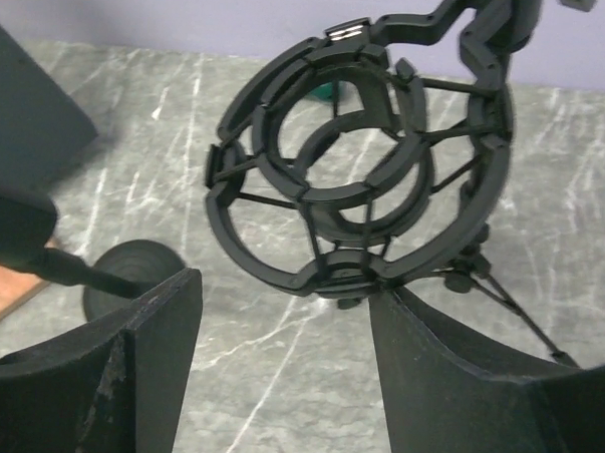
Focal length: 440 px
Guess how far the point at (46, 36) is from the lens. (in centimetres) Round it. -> 56cm
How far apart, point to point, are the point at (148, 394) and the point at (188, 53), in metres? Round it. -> 0.51m
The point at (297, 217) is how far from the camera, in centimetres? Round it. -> 45cm
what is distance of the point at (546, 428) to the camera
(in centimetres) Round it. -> 5cm
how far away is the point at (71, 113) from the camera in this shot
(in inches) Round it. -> 18in
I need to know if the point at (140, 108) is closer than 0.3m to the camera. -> no
